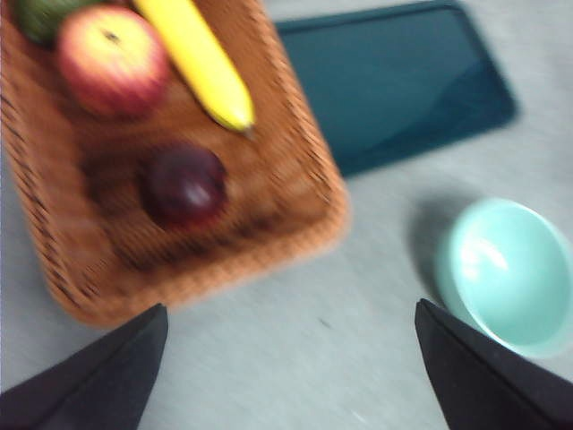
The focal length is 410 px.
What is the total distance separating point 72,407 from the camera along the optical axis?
0.078 meters

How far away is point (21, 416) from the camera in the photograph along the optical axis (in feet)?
0.228

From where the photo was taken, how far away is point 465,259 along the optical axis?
0.382m

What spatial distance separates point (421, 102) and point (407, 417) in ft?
0.961

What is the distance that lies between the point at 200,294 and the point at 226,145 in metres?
0.137

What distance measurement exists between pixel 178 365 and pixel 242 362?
0.045 metres

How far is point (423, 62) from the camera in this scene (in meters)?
0.431

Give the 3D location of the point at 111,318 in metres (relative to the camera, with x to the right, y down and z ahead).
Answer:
(-0.103, 0.058, 0.232)

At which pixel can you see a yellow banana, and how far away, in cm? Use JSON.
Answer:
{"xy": [196, 58], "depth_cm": 30.2}

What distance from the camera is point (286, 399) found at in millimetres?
305

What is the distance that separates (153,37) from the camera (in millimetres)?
274

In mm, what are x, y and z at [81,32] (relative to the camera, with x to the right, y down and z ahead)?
(-133, -115, 256)

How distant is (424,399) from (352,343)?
0.076 meters

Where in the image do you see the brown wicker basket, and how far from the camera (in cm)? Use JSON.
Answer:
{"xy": [313, 215], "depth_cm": 29.8}

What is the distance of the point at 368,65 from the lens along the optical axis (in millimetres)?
409

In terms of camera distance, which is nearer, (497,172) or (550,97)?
(497,172)

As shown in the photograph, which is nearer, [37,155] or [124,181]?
[37,155]

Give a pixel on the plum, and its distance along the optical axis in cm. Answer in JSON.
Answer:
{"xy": [185, 185], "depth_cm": 25.6}

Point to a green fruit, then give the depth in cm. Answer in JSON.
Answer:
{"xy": [46, 13], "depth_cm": 27.5}

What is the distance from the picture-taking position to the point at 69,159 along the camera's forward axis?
0.929 feet

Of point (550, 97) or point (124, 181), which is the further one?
point (550, 97)
